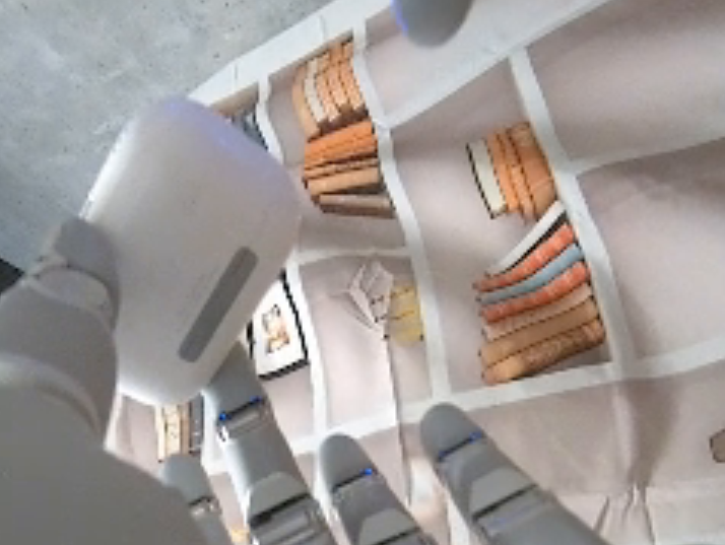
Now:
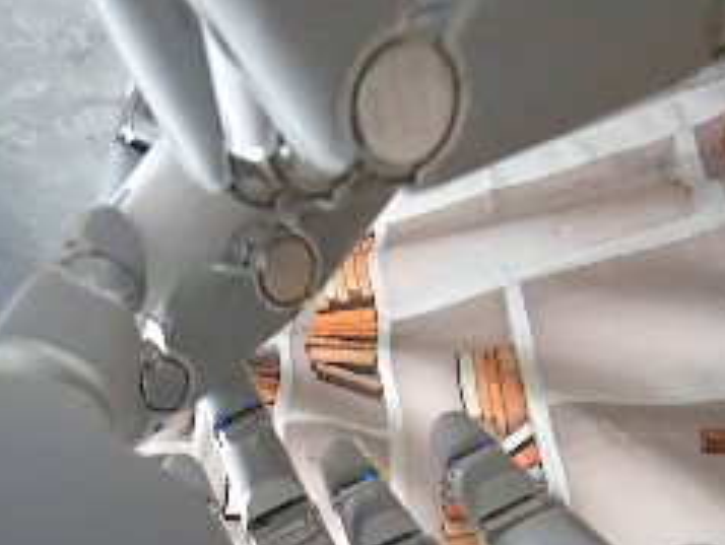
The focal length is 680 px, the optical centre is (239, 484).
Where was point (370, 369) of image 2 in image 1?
[376, 187]
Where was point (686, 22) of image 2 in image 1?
out of view
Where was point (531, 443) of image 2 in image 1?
[563, 222]
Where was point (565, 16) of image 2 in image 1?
out of view
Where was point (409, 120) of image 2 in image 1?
moved
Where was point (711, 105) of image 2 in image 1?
out of view
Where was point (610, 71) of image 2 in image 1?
out of view
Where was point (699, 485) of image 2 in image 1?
out of view
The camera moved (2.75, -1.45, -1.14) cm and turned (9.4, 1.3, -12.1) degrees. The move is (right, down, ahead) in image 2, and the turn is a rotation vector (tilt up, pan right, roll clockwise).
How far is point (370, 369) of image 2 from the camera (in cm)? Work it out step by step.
Same point in image 1: (376, 187)
Lens distortion: small, but non-square pixels can throw off triangulation
Estimated depth ≈ 82.4 cm
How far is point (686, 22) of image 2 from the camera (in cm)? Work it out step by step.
Same point in image 1: out of view, so can't triangulate
Estimated depth ≈ 8.1 cm
